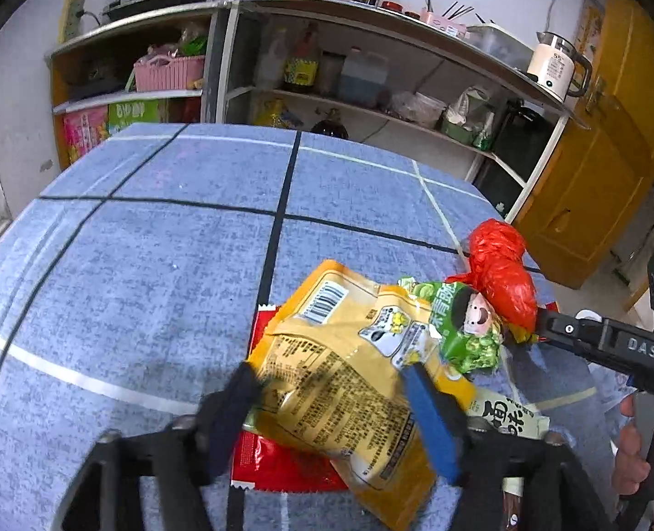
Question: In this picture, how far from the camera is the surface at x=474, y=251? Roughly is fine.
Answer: Around 0.20 metres

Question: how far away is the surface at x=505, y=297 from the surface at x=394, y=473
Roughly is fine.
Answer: Around 0.13 metres

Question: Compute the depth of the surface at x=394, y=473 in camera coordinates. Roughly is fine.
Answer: Around 0.08 metres

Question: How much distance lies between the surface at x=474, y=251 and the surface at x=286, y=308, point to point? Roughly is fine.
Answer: Around 0.16 metres

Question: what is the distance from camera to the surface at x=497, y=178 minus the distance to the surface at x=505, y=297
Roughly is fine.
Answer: Around 0.82 metres

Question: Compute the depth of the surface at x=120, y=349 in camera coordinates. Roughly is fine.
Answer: Around 0.11 metres

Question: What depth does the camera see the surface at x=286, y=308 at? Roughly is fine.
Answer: Around 0.13 metres

